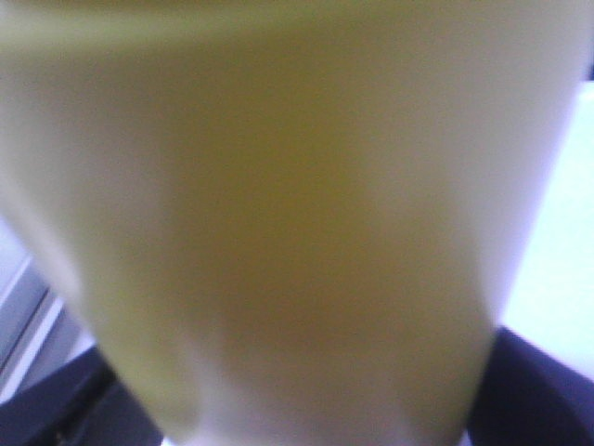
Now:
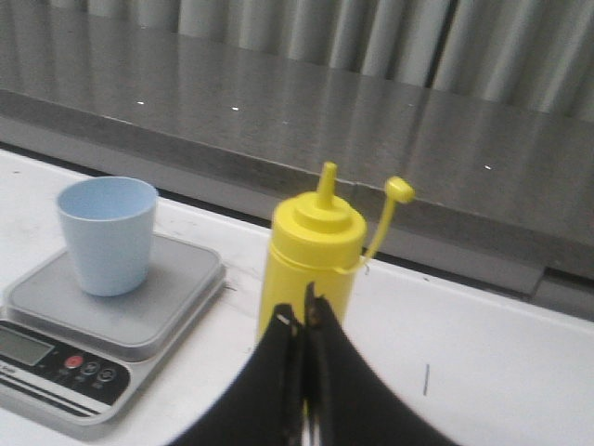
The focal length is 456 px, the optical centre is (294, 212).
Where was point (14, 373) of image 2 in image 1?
out of view
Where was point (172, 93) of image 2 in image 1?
out of view
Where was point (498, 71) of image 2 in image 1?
out of view
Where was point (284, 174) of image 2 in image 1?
out of view
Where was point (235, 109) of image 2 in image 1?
out of view
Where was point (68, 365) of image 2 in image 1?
out of view
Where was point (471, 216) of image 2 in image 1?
out of view
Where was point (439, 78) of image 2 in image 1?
out of view
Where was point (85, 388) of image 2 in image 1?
out of view
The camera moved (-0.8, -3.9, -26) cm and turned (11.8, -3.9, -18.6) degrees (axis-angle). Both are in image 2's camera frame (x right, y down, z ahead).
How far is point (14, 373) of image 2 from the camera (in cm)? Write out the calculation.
Match in image 1: out of view, so can't triangulate
Estimated depth ≈ 33.2 cm
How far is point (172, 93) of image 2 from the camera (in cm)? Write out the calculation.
Match in image 1: out of view, so can't triangulate
Estimated depth ≈ 74.4 cm
